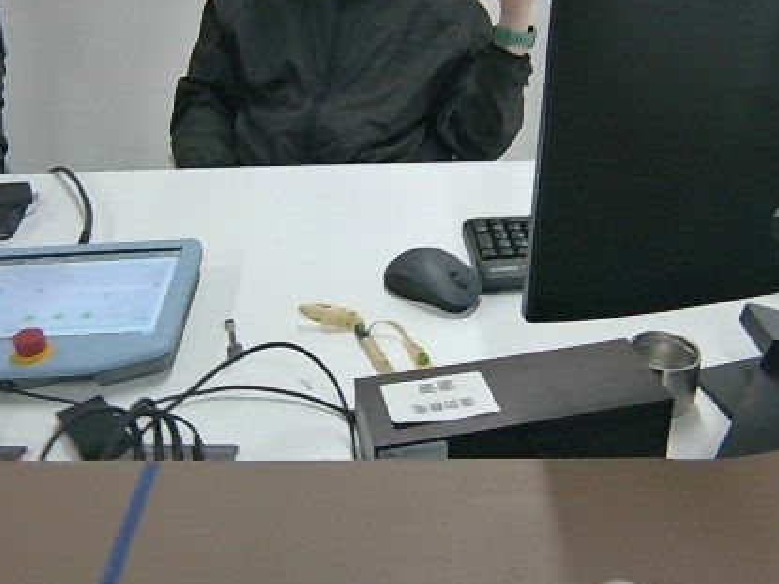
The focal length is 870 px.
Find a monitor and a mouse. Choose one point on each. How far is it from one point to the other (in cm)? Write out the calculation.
Monitor: at (747, 63), depth ≈ 53.7 cm
Mouse: at (432, 276), depth ≈ 88.6 cm
Gap across the image ≈ 22.3 cm
Depth gap = 88.6 − 53.7 = 34.9 cm
Distance = √(gap across the image² + depth gap²) = √(22.3² + 34.9²) = 41.4 cm
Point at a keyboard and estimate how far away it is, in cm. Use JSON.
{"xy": [500, 239], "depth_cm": 96.4}
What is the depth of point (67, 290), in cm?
89.7
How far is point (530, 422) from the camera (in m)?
0.628
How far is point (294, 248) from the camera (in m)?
1.007
